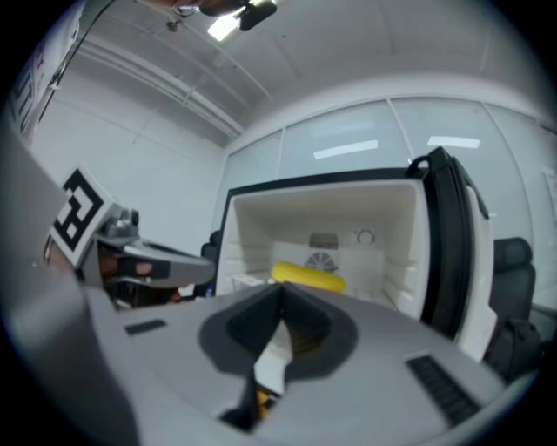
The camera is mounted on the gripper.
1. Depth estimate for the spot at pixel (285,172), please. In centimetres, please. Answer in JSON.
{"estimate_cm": 114.4}
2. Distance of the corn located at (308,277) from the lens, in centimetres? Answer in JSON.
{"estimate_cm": 23.4}
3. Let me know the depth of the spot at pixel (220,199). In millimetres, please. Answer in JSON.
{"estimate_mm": 1735}
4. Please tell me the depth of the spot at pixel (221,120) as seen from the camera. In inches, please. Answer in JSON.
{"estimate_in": 62.5}
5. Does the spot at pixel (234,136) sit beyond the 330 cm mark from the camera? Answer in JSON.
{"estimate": false}
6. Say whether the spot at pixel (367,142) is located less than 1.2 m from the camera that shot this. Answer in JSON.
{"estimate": true}
